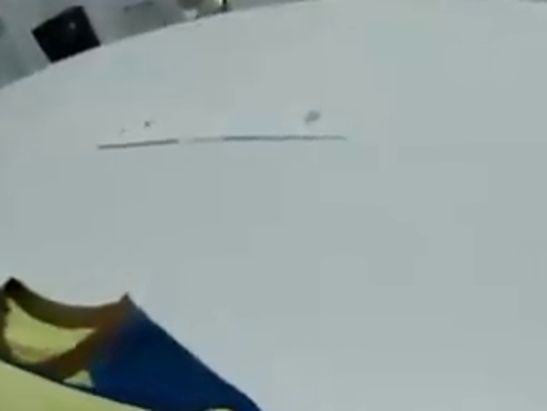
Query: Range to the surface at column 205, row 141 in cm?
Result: ~38.6 cm
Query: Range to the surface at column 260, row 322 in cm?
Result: ~20.7 cm
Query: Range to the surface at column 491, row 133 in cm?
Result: ~29.5 cm
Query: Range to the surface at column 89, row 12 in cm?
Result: ~246.5 cm
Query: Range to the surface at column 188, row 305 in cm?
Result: ~22.7 cm
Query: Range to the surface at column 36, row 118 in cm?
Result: ~67.9 cm
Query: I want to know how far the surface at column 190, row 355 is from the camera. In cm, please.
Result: ~19.3 cm
